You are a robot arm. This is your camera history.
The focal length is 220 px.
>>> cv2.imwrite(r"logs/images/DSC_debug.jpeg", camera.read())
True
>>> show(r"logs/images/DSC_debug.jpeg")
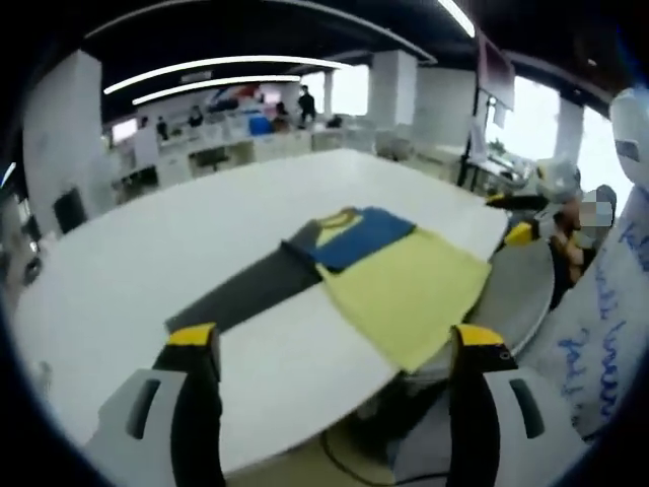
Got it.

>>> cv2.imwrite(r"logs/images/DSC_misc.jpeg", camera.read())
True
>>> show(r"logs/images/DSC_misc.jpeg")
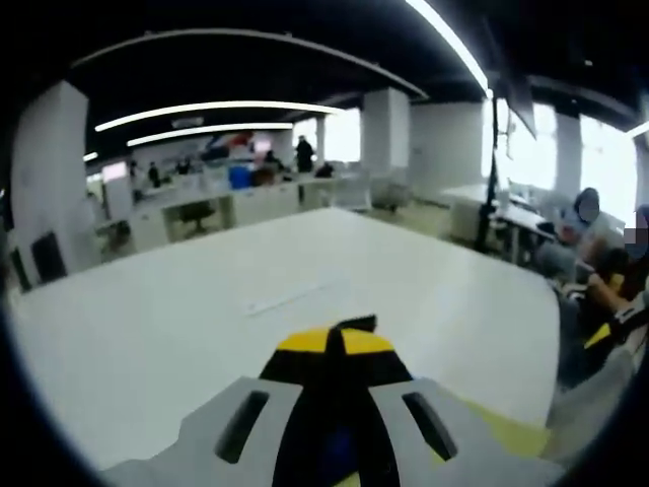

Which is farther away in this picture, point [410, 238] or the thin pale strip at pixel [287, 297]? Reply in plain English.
It would be point [410, 238].
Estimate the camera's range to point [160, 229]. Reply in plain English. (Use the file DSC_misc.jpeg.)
It's roughly 160.4 centimeters from the lens.
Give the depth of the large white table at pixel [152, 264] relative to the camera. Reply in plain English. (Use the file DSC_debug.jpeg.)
About 40.2 centimeters.
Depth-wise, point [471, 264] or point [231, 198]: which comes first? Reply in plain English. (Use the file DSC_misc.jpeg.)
Point [471, 264] is closest.
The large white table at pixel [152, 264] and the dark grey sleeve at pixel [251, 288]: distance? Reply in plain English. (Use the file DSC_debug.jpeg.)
They're about 30.6 centimeters apart.
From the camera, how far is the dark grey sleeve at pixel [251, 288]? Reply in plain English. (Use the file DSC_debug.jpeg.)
The camera is 38.2 centimeters from the dark grey sleeve at pixel [251, 288].
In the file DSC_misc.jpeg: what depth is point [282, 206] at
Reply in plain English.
Looks like 239.9 centimeters.
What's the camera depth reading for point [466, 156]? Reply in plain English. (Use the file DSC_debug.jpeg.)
Roughly 102.9 centimeters from the viewpoint.
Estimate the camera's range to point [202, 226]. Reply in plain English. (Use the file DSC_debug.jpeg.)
55.6 centimeters, roughly.
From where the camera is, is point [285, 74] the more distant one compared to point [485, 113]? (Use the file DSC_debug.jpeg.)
Yep
